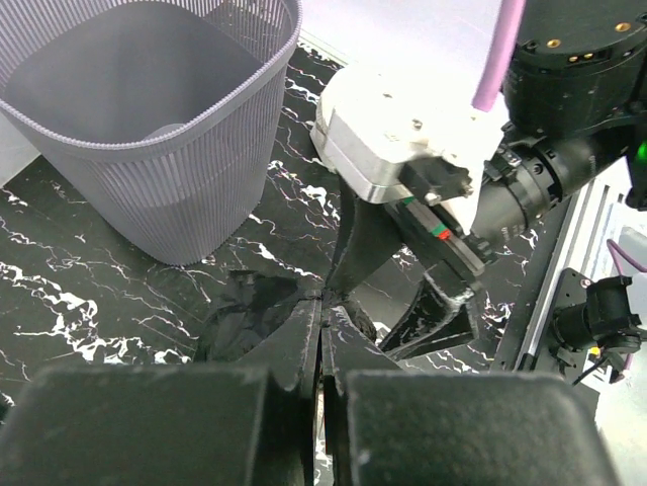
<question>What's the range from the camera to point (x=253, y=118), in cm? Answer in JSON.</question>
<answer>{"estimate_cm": 34.9}</answer>
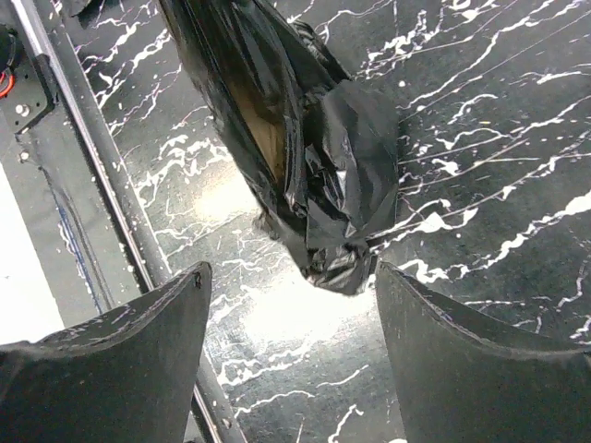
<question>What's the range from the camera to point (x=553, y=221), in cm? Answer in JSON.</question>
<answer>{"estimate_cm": 27.6}</answer>
